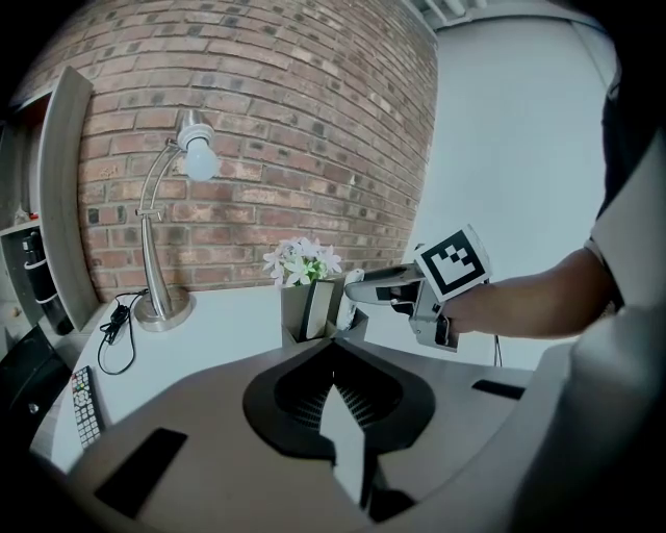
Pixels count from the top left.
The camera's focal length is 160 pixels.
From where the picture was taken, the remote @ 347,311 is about 11 inches away.
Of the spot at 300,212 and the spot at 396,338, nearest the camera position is the spot at 396,338.
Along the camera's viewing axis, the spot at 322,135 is 16 inches out.
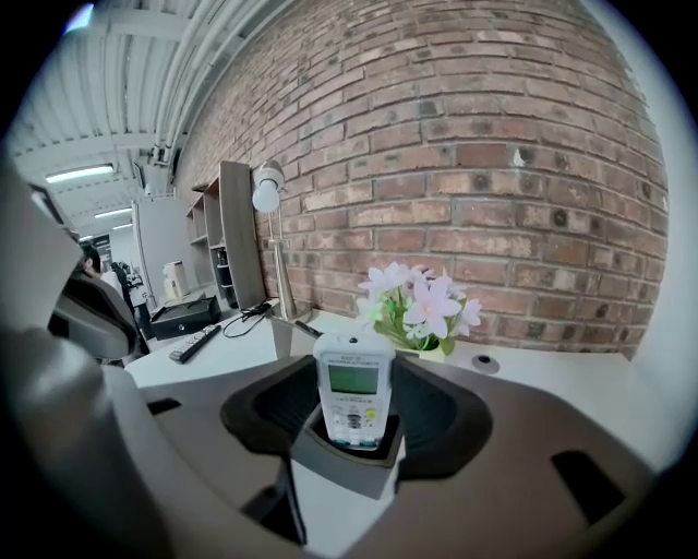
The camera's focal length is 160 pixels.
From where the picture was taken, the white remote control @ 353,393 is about 4 inches away.
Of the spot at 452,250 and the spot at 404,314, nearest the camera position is the spot at 404,314.
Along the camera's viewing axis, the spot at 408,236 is 14 inches out.
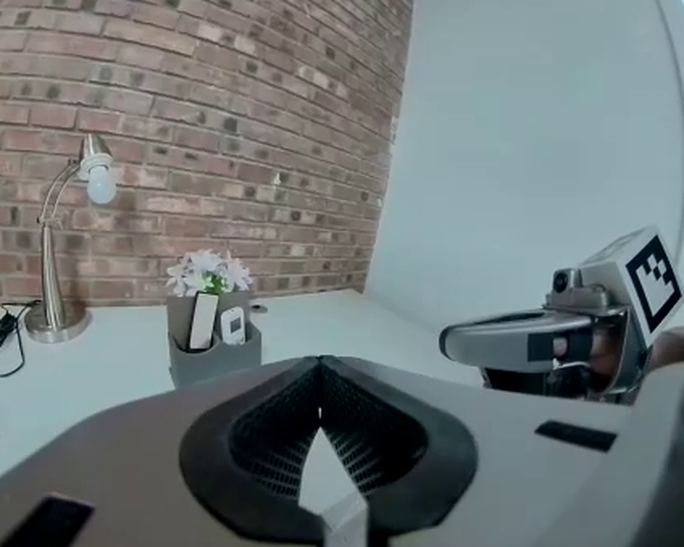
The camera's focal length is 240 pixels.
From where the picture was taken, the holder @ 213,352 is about 15 inches away.
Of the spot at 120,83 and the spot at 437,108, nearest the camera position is the spot at 120,83.
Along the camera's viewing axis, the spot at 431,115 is 34 inches out.
